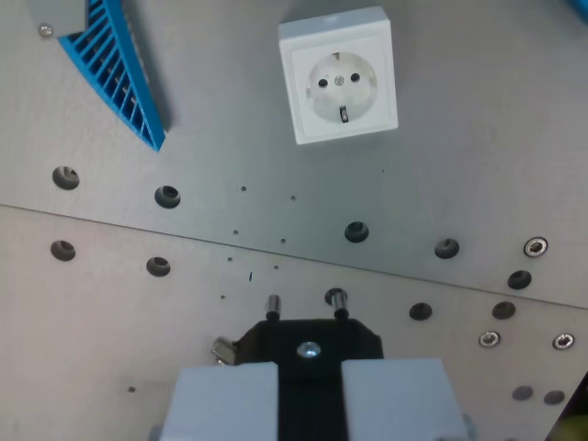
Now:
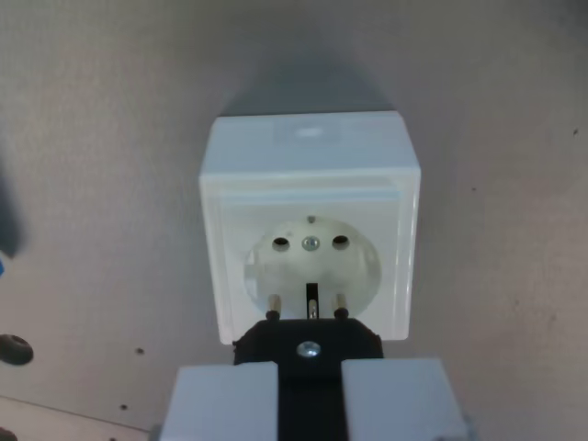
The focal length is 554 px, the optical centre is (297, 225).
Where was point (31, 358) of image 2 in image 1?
[179, 202]
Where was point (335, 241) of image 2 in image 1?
[352, 77]
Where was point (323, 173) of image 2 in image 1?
[340, 29]
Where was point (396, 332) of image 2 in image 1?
[389, 121]
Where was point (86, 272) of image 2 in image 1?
[210, 136]
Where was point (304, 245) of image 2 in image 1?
[335, 82]
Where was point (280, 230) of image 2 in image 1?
[322, 72]
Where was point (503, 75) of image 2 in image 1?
out of view
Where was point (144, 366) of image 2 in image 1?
[247, 199]
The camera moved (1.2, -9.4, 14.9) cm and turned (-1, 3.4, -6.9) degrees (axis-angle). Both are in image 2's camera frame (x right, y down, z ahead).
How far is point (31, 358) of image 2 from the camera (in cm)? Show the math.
Match in image 1: (179, 202)
Lens distortion: small
Corrected for the turn = (179, 202) rotated by (1, -3.4, 6.9) degrees = (148, 176)
Disparity in y = 176 − 358 = -182 px
Pixels from centre = 176 − 225 = -49 px
Depth = (focal length × move down − pixels from centre × move ahead) ÷ disparity = (554 × (-9.4) − (-49) × 14.9) ÷ (-182) = (-5207.6 − (-730.1)) ÷ (-182) = -4477.5 ÷ (-182) = 24.6 cm
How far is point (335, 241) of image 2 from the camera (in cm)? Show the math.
Match in image 1: (352, 77)
Lens distortion: small
Corrected for the turn = (352, 77) rotated by (1, -3.4, 6.9) degrees = (337, 73)
Disparity in y = 73 − 241 = -168 px
Pixels from centre = 73 − 225 = -152 px
Depth = (focal length × move down − pixels from centre × move ahead) ÷ disparity = (554 × (-9.4) − (-152) × 14.9) ÷ (-168) = (-5207.6 − (-2264.8)) ÷ (-168) = -2942.8 ÷ (-168) = 17.5 cm
